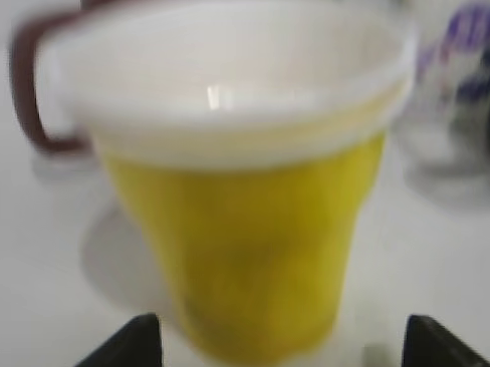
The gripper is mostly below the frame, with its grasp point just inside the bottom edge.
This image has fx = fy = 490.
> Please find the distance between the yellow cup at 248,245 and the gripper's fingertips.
3.8 centimeters.
